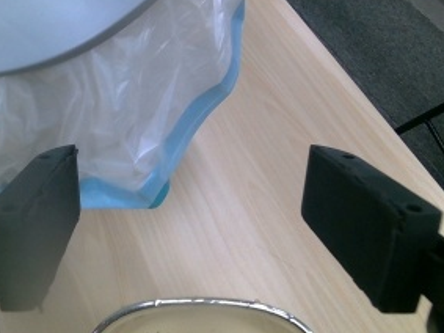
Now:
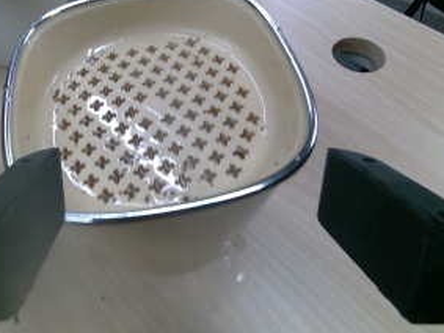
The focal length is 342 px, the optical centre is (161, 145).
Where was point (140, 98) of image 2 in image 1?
out of view
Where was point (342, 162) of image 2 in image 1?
on the gripper
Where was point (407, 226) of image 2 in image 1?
on the gripper
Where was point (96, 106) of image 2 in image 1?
out of view
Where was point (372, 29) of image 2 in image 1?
hidden
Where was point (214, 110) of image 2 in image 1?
out of view
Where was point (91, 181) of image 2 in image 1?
out of view
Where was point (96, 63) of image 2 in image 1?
out of view
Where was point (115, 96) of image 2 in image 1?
out of view
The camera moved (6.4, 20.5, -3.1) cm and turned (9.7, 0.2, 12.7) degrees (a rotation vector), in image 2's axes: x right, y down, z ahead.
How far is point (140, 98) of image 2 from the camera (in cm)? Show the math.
Same point in image 1: out of view, so can't triangulate
Depth ≈ 19.4 cm
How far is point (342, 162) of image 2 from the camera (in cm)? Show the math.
Same point in image 1: it moves with the camera, so can't triangulate
Depth ≈ 8.7 cm
